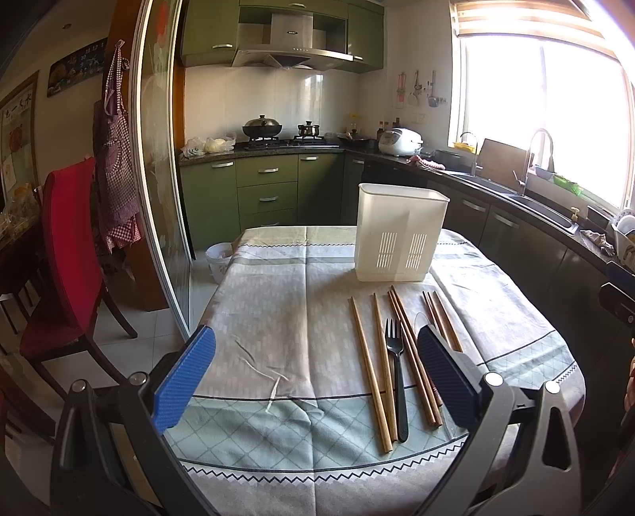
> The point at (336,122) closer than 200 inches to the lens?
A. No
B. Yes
B
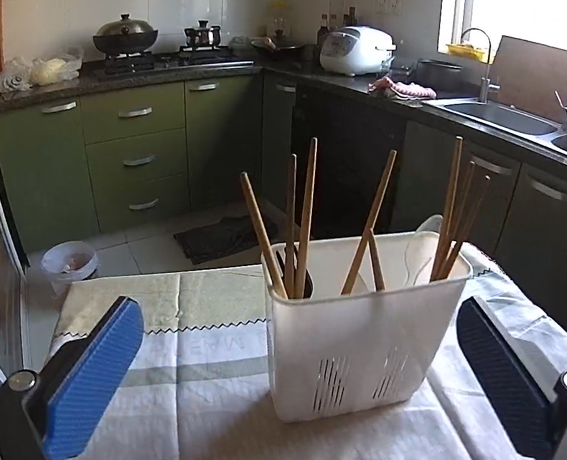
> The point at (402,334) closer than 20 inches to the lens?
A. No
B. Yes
B
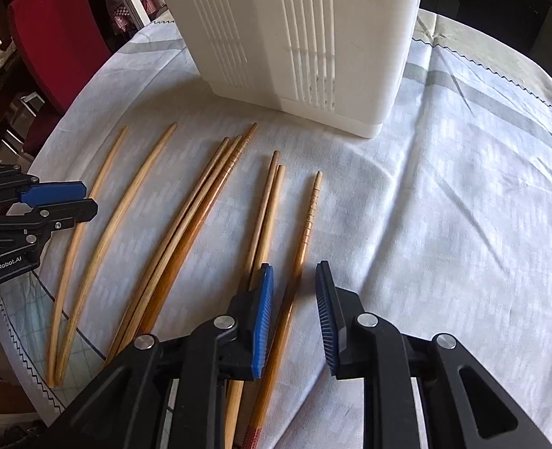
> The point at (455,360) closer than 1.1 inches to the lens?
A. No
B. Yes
A
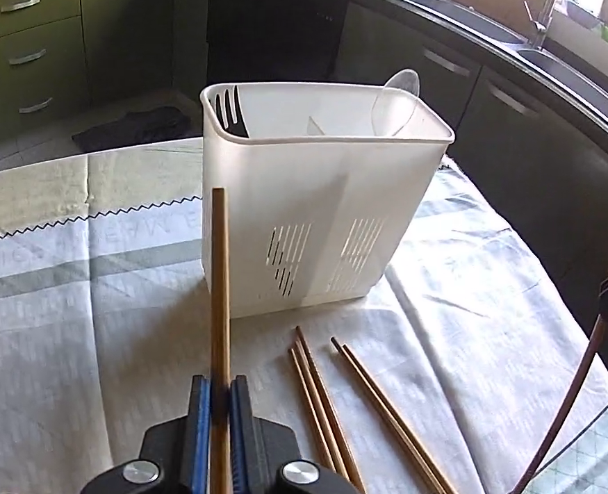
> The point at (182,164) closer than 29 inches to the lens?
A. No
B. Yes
B
